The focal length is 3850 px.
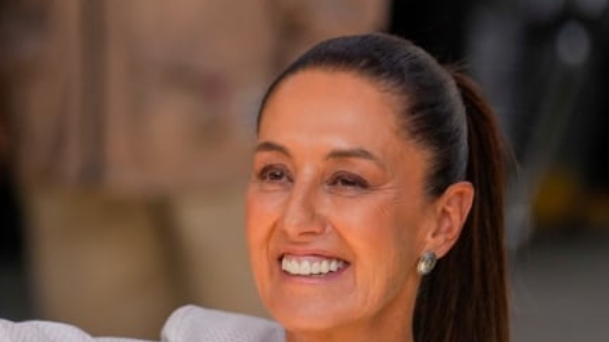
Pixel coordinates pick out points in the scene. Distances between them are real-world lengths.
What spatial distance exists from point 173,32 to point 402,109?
2.19 meters

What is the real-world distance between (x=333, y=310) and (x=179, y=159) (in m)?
2.41

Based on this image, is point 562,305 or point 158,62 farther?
point 562,305

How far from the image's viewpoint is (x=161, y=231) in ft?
22.1

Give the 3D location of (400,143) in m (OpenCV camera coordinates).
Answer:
(0.10, -0.03, 4.08)

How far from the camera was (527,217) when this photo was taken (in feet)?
34.9

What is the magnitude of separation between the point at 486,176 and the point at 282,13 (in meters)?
2.01

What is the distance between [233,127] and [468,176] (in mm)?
2088

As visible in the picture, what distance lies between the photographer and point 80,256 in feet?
22.2

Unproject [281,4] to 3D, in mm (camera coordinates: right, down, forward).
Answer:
(-38, -272, 6299)

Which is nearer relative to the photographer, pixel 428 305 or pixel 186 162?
pixel 428 305

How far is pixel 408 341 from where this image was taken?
425 centimetres

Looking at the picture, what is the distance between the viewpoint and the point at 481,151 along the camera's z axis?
4.35 metres

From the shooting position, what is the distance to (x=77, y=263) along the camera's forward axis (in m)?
6.77

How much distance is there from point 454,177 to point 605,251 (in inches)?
321

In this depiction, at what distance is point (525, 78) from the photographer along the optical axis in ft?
43.4

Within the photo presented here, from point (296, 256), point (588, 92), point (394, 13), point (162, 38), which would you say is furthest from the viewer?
point (588, 92)

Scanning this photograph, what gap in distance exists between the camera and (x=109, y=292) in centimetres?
677

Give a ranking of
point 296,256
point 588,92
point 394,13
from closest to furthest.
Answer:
point 296,256
point 394,13
point 588,92

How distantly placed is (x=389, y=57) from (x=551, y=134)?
7.67m

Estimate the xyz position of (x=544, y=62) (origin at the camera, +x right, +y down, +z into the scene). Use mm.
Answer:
(784, -356, 12620)

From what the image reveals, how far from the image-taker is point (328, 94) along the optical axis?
4.07m

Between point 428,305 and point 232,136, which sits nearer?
point 428,305
